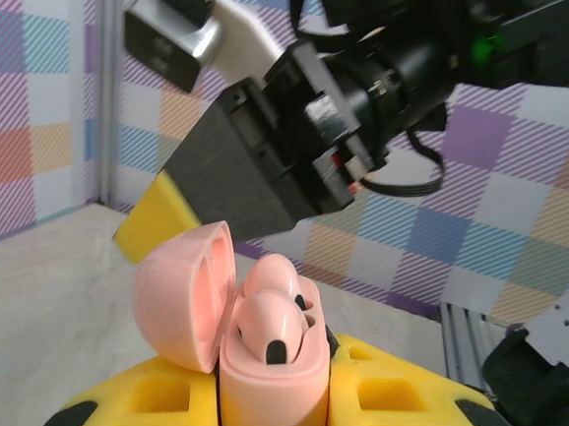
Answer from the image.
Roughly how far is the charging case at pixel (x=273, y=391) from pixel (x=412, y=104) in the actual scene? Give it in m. 0.18
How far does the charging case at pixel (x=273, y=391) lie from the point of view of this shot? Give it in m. 0.06
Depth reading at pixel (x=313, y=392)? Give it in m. 0.06
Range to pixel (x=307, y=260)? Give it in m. 0.78
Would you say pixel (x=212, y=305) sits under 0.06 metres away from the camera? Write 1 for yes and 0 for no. 0
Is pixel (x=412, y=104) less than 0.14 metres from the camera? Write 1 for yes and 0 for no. 0
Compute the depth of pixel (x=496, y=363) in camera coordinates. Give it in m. 0.39
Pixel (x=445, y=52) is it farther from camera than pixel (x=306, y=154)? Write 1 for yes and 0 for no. 1
